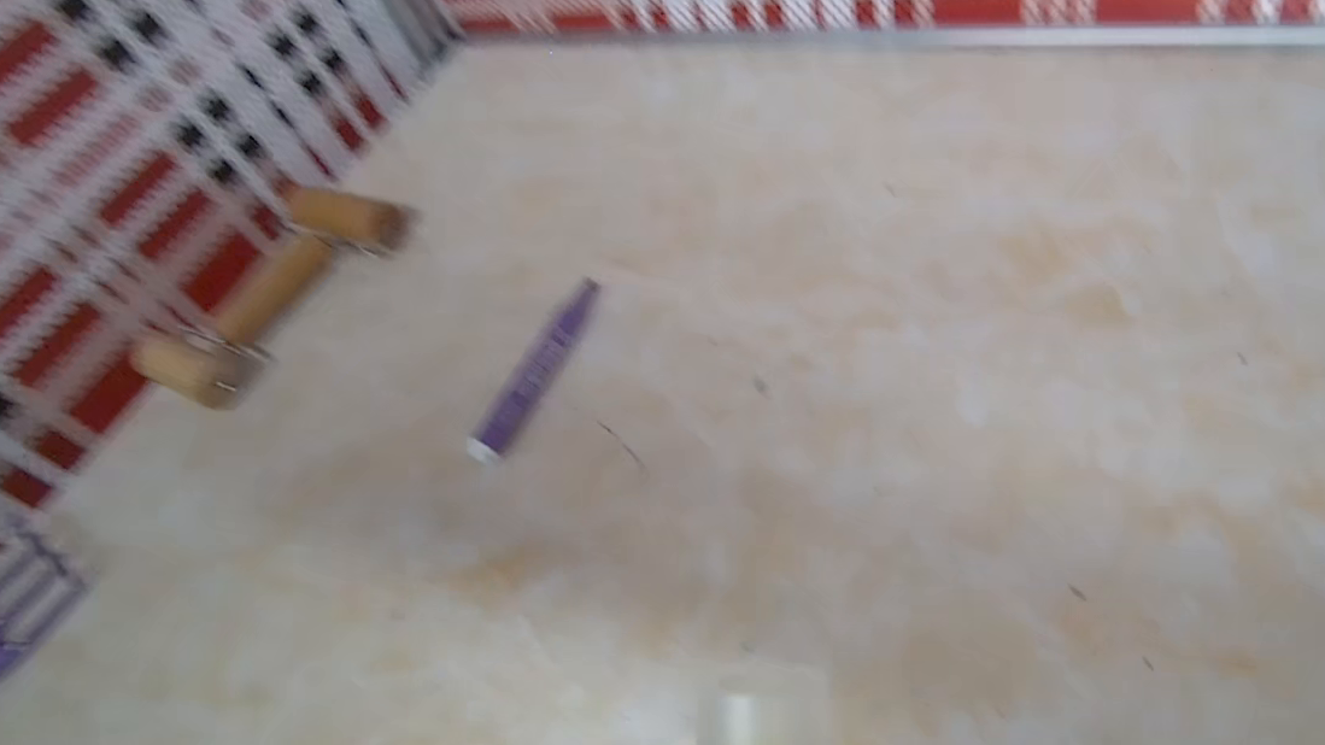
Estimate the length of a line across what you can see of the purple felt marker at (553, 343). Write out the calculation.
Actual size ~ 12.5 cm
Opposite edges: (479, 459), (594, 281)
Apparent size = sqrt((594 - 479)**2 + (459 - 281)**2) = 212 px
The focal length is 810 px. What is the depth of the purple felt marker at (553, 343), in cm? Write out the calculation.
Distance from the camera = focal length * actual size / apparent size = 810 * 12.5 / 212 = 47.8 cm
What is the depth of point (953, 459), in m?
0.375
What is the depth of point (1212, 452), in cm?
34.5
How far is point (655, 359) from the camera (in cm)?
46.0
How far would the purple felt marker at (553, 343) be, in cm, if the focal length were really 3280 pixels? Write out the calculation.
Distance from the camera = focal length * actual size / apparent size = 3280 * 12.5 / 212 = 193.4 cm
